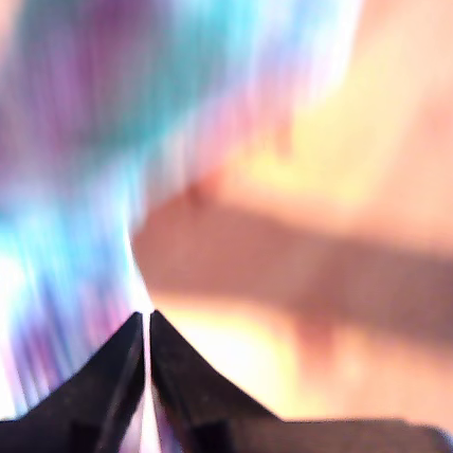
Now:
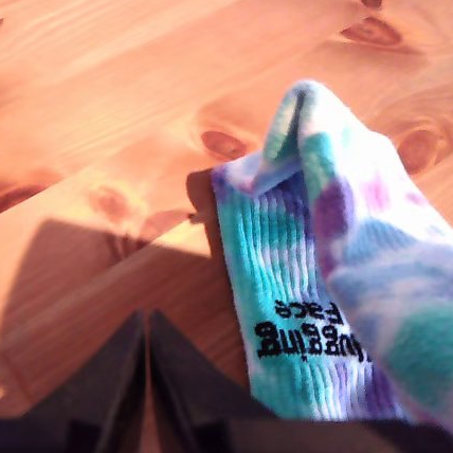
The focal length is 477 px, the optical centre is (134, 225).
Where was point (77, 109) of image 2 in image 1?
out of view
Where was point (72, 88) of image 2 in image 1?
out of view
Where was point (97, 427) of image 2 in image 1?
on the gripper
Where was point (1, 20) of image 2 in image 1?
out of view
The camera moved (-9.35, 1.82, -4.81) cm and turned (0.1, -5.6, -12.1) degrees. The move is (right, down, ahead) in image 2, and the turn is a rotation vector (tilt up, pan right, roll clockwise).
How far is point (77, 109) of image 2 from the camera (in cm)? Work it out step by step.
Match in image 1: out of view, so can't triangulate
Depth: about 23.9 cm
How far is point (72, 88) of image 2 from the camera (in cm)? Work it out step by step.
Match in image 1: out of view, so can't triangulate
Depth: about 24.3 cm
